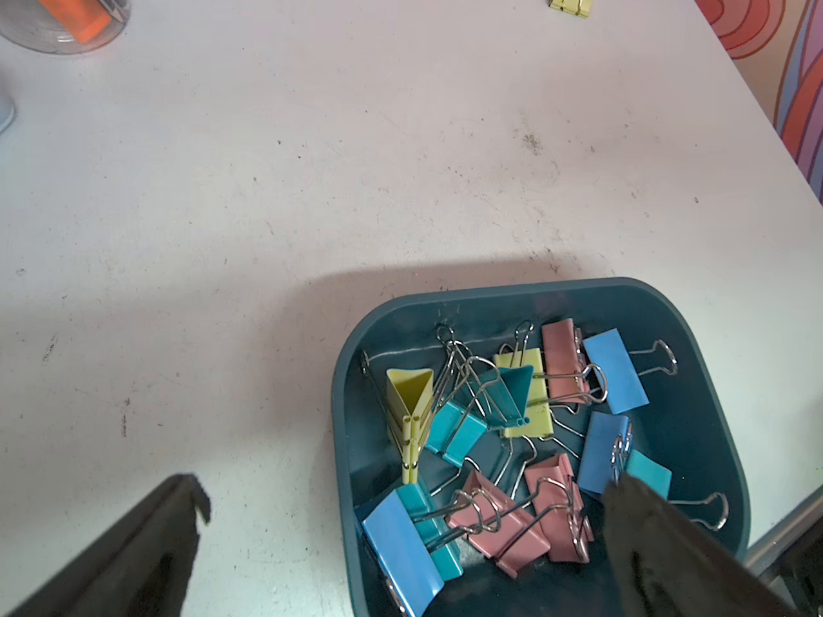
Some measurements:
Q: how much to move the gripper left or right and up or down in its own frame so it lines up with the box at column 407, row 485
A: right: 0.004 m, then down: 0.119 m
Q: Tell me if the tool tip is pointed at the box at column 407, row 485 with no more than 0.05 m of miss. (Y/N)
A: N
